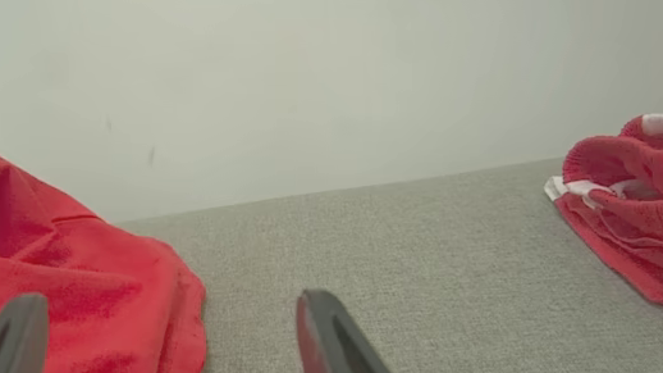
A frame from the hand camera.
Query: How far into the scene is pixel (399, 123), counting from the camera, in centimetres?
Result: Looks like 61 centimetres.
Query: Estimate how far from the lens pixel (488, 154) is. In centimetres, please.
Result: It's roughly 62 centimetres from the lens.
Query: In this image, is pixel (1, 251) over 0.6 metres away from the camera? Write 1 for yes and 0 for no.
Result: 0
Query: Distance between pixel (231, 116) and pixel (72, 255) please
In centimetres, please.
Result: About 34 centimetres, straight-line.
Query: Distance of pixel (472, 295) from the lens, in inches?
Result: I'd estimate 12 inches.
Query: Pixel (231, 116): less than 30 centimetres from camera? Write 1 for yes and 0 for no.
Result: 0
